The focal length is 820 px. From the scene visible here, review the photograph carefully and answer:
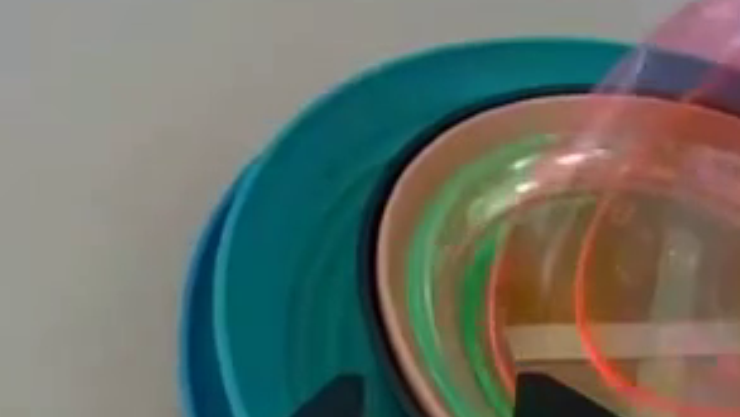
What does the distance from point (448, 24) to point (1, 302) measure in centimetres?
23.8

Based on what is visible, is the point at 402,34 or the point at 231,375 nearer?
the point at 231,375

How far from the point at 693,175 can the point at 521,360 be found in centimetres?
9.4

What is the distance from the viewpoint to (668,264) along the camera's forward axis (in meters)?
0.248

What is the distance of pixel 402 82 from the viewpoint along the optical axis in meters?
0.279

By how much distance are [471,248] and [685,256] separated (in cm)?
6.7

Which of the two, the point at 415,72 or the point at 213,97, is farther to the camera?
the point at 213,97

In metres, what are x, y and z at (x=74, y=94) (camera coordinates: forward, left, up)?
(0.319, 0.115, 0.044)

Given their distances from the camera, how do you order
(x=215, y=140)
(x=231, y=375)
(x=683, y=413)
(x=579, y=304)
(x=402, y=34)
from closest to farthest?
1. (x=231, y=375)
2. (x=683, y=413)
3. (x=579, y=304)
4. (x=215, y=140)
5. (x=402, y=34)

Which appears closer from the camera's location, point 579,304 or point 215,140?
point 579,304

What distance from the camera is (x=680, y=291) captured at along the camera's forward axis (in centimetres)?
24.1

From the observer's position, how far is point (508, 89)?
0.292 meters

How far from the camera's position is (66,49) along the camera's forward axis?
0.342 metres

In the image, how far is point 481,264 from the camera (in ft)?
0.783

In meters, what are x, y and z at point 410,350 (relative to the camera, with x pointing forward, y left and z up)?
(0.198, -0.010, -0.035)

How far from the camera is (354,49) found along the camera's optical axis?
366 millimetres

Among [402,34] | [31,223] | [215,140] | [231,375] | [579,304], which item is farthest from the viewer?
[402,34]

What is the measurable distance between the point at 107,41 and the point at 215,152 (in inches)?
3.45

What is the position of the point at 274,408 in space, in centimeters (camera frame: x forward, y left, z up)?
(19.1, 2.3, -4.7)

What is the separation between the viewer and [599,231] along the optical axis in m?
0.255

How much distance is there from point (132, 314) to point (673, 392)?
0.156m

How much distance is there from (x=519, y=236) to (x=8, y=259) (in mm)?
159

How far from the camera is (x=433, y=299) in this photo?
221mm
